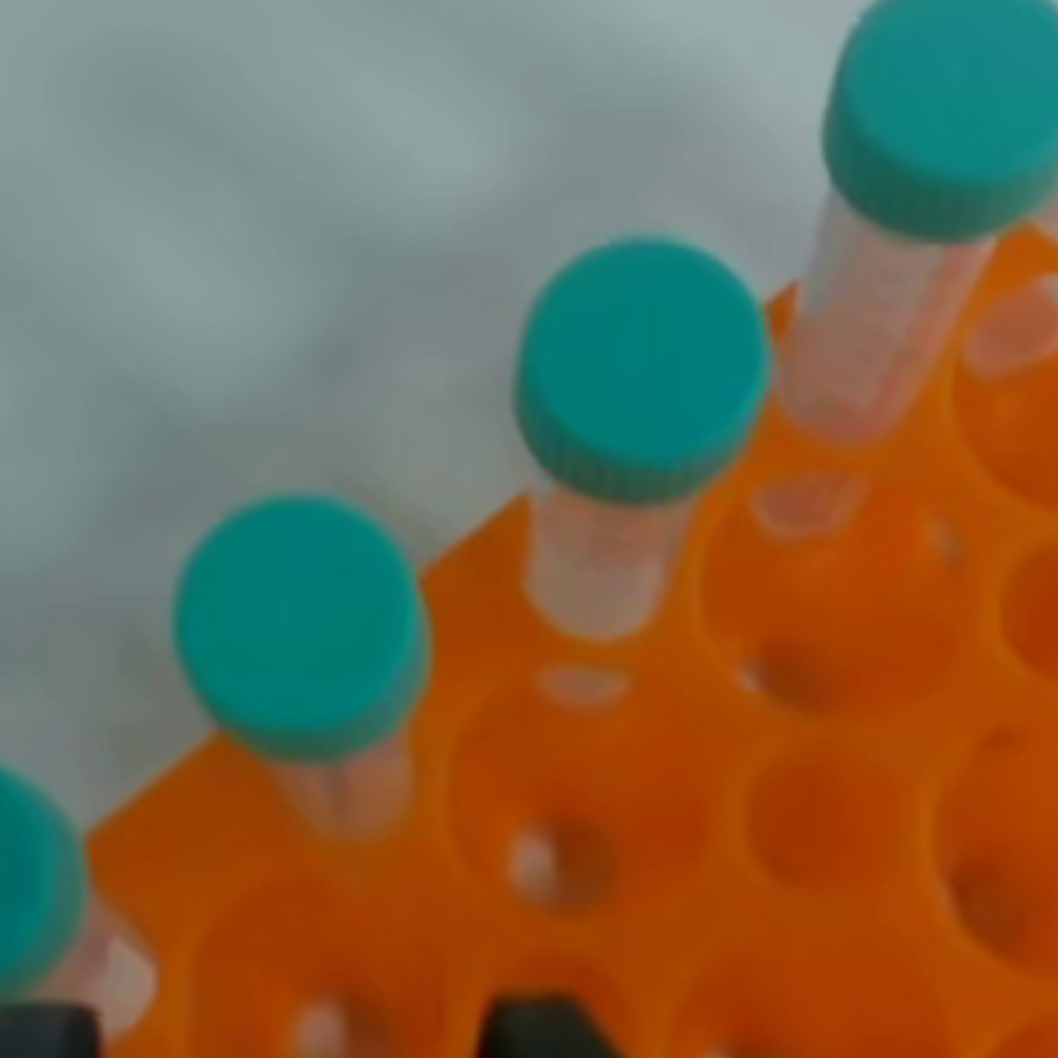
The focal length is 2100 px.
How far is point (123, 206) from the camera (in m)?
0.31
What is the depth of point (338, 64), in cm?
31.5
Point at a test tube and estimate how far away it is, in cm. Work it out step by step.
Location: (643, 369)
Opposite edges: (518, 384), (708, 478)
Size in the image = √((708 - 518)² + (478 - 384)²) = 212 px
Actual size ≈ 1.7 cm
Depth = focal length · actual size / size in the image = 2100 · 1.7 / 212 = 16.8 cm
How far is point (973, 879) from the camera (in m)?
0.26
